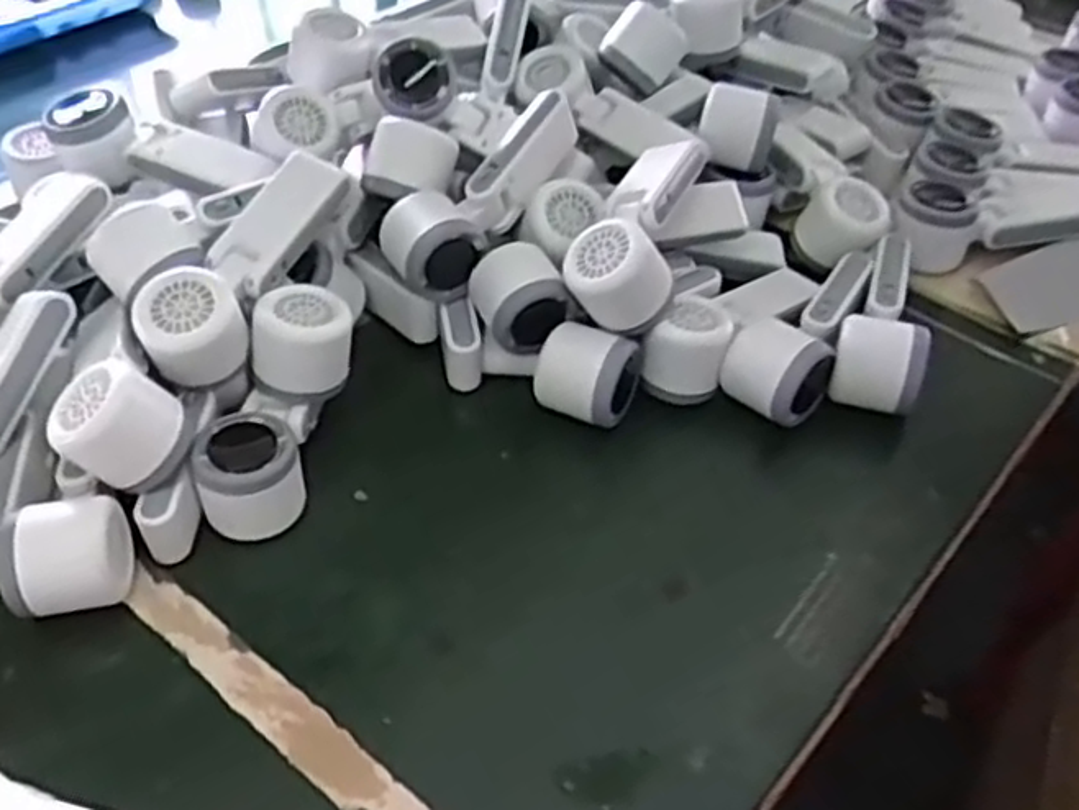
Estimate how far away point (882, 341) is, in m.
0.66
